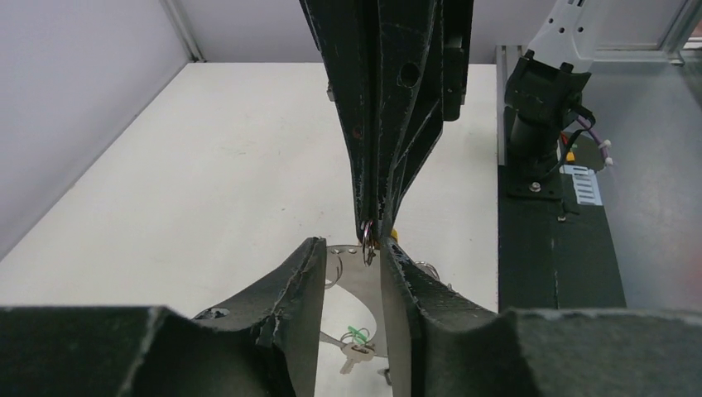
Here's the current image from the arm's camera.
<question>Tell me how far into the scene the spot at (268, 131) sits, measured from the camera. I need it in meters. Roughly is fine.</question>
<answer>0.64 meters</answer>
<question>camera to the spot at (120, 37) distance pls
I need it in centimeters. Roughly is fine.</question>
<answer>67 centimeters</answer>
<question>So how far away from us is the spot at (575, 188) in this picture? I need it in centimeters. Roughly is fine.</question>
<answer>49 centimeters</answer>
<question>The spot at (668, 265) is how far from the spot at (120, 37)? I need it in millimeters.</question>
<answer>931 millimeters</answer>
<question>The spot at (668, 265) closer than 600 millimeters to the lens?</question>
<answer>Yes</answer>
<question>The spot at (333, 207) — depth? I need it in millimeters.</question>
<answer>516 millimeters</answer>
